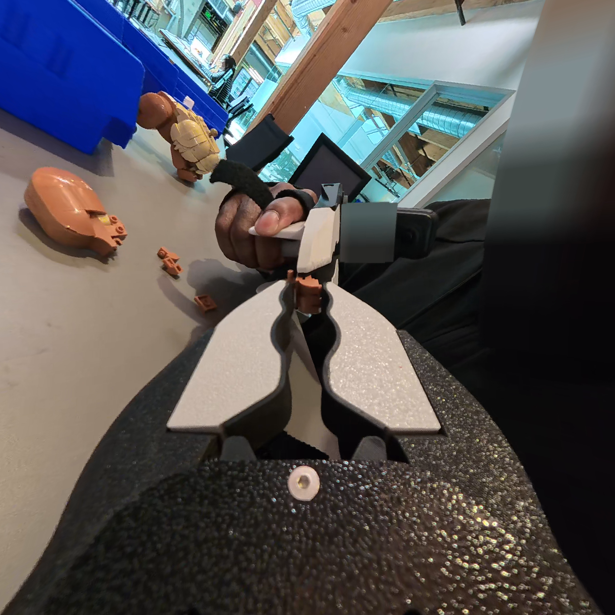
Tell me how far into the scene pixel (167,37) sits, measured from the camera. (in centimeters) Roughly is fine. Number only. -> 305
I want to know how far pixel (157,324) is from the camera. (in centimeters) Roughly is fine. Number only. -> 18
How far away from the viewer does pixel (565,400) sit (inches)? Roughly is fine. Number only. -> 8
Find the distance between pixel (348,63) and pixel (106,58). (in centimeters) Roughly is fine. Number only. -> 552
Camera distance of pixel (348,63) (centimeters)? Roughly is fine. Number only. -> 417
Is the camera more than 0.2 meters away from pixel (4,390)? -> Nope.
